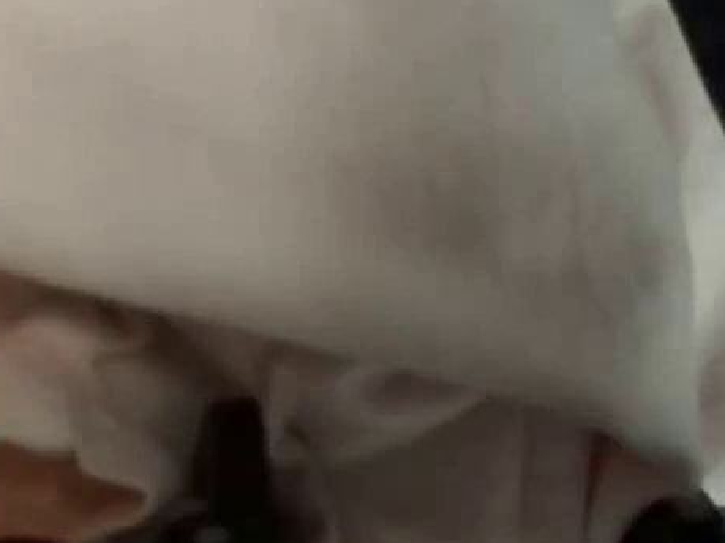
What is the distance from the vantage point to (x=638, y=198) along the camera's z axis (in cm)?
15.4

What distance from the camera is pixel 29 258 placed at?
139 mm

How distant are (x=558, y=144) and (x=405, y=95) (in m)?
0.021

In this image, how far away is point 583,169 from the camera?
5.96 inches

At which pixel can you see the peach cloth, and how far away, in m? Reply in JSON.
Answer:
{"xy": [84, 57], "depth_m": 0.137}

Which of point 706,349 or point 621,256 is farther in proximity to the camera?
point 706,349

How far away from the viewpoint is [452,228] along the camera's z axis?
0.487 feet

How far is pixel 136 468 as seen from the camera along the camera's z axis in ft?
0.481

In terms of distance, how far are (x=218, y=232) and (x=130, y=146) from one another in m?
0.015

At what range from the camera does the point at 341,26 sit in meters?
0.143

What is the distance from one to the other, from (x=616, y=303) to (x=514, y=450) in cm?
2.4

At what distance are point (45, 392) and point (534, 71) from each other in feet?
0.241

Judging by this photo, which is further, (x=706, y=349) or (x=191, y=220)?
(x=706, y=349)

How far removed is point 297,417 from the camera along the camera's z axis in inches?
6.02

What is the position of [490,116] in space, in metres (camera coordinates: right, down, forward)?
(0.015, -0.019, 0.148)

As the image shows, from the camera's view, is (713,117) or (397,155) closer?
(397,155)

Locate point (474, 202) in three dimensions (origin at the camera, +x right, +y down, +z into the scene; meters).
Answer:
(0.014, -0.009, 0.149)

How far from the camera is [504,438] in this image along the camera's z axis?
0.158 metres
